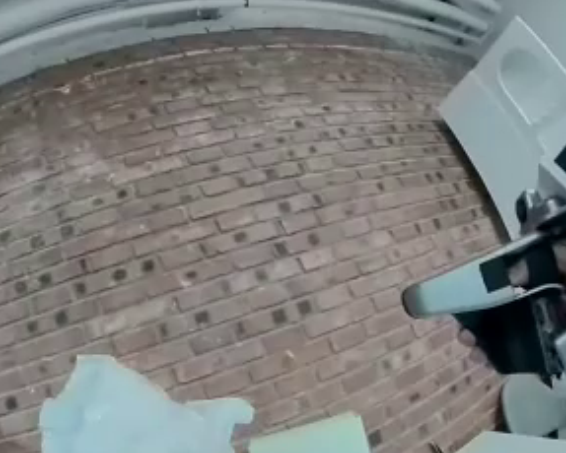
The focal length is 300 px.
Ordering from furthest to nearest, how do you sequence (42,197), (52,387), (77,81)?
(77,81) → (42,197) → (52,387)

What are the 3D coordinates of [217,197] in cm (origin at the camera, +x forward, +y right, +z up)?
(89.3, -18.2, 8.7)

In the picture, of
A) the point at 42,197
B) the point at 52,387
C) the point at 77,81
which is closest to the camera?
the point at 52,387

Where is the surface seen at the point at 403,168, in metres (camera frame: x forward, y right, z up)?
(1.251, 0.456, 0.229)

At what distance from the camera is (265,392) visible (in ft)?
2.248

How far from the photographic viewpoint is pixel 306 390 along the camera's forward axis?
72.8 cm

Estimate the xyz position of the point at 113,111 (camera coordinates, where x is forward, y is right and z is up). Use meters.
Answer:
(0.936, -0.525, 0.429)

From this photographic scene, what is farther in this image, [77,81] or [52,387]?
[77,81]

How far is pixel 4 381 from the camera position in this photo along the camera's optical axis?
0.439 metres

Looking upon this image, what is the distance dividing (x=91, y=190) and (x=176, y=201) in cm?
25.4

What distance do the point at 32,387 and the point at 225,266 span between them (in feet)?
1.990

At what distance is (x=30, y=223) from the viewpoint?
2.160 ft

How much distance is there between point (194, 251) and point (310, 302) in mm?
348

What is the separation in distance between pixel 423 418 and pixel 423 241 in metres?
0.574

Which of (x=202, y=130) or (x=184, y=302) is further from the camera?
(x=202, y=130)

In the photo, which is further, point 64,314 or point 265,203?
point 265,203

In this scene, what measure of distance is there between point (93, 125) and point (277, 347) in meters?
0.903

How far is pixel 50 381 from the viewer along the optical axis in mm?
490

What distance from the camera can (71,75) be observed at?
976mm

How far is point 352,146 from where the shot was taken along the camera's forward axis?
3.921 ft

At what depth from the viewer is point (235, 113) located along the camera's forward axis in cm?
108.5

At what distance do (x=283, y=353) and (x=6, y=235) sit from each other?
0.851m

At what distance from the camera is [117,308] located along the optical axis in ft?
2.106
